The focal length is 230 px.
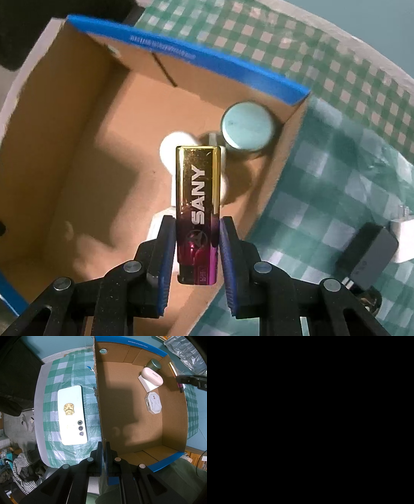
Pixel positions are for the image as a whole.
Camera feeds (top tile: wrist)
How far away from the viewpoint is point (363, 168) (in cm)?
22.7

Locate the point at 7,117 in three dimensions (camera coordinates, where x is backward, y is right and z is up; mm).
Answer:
(-292, -353, 90)

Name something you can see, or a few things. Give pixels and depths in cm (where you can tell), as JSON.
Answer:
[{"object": "dark grey power bank", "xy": [369, 256], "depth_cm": 18.4}, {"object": "box", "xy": [55, 166], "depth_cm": 24.7}, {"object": "white charger", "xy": [406, 239]}, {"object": "cloth", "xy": [337, 185], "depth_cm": 23.0}]

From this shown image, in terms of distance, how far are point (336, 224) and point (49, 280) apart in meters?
0.367

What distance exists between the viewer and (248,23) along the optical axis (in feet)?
1.982

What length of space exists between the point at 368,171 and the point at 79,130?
0.359 m

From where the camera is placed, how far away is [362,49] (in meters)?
0.517

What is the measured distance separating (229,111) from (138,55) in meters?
0.104

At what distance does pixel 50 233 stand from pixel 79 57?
23.7cm

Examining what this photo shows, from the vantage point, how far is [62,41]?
0.171m

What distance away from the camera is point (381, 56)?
49.3 cm

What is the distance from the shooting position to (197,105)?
0.829ft

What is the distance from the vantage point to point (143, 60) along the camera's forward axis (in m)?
0.205

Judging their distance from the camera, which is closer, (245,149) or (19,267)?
(245,149)

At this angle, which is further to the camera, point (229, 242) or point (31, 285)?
point (31, 285)

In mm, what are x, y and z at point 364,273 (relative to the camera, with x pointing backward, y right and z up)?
(-184, 167, -111)

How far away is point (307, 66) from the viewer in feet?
1.827
